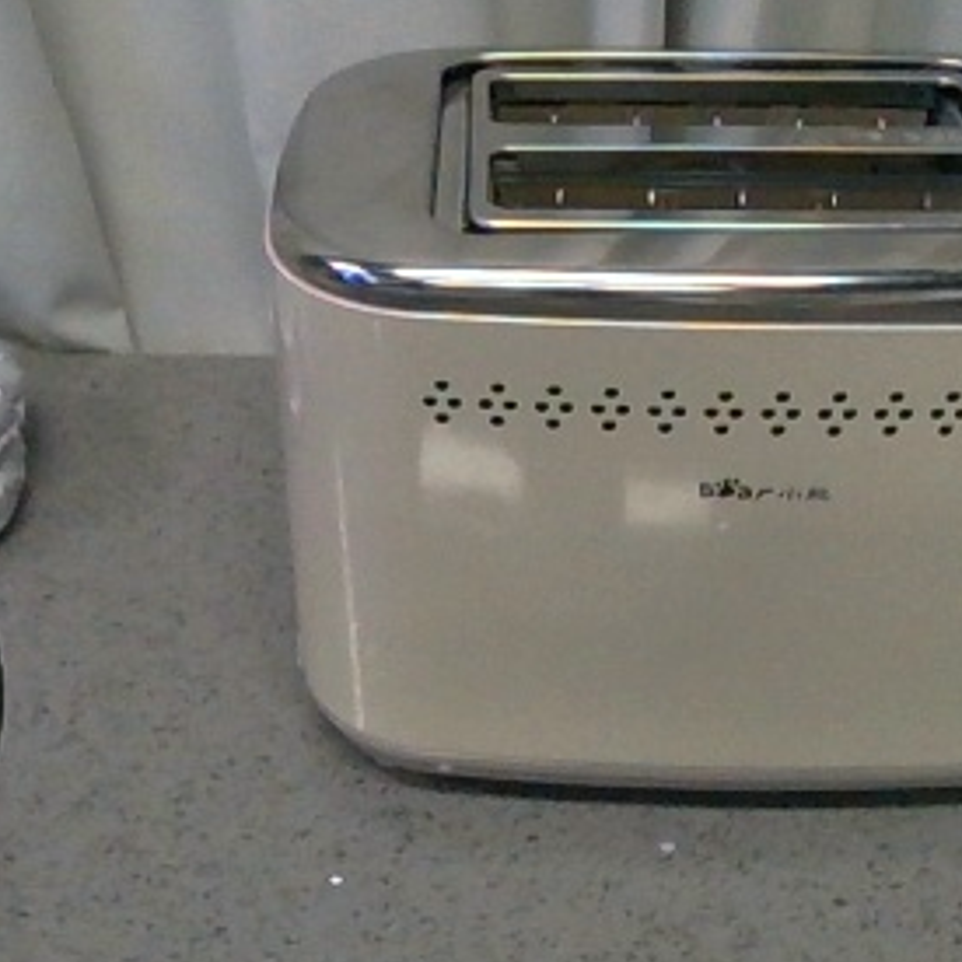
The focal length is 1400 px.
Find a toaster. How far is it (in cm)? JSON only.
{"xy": [753, 407], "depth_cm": 33.0}
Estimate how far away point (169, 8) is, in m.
0.583
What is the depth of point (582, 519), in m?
0.351
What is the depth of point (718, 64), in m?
0.438
